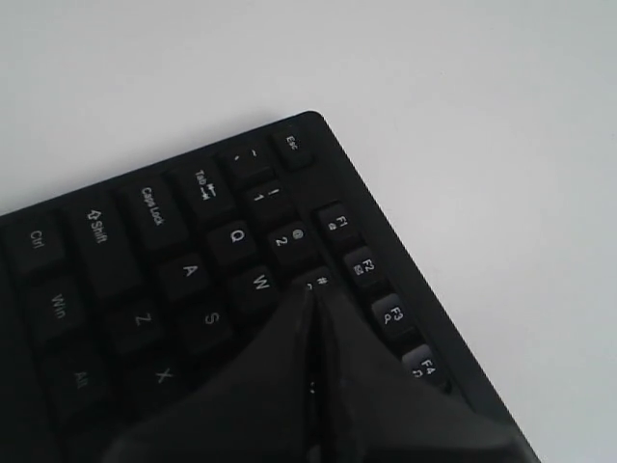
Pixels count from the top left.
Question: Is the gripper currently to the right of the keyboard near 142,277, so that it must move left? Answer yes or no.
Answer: Yes.

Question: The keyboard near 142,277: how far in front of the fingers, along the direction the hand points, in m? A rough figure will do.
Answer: 0.04m.

